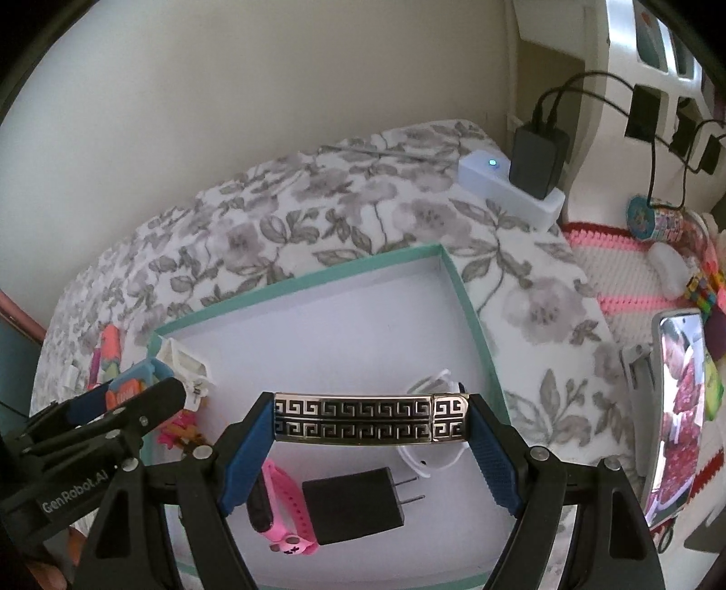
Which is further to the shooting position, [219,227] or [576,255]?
[219,227]

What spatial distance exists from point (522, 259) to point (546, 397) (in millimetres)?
119

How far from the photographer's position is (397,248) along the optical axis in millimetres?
244

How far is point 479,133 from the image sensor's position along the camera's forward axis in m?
0.32

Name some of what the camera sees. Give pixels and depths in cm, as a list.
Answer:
- black plug adapter [354, 505]: 12.8 cm
- metal bar [370, 417]: 10.2 cm

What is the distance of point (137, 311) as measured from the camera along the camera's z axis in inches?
11.61

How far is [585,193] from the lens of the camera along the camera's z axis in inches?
7.92

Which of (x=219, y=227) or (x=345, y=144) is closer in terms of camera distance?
(x=219, y=227)

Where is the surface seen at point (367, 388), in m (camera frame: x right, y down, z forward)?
(0.000, 0.047, 0.187)

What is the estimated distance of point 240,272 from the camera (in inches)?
10.72

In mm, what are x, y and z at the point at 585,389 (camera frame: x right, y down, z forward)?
(157, 50, 153)

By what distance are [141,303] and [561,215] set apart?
53.9cm

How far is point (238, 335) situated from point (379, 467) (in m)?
0.16

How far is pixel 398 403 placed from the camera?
0.10 m

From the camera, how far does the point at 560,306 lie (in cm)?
18.6

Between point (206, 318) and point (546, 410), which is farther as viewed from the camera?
point (206, 318)

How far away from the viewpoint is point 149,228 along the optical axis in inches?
16.09

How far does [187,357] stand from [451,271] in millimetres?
218
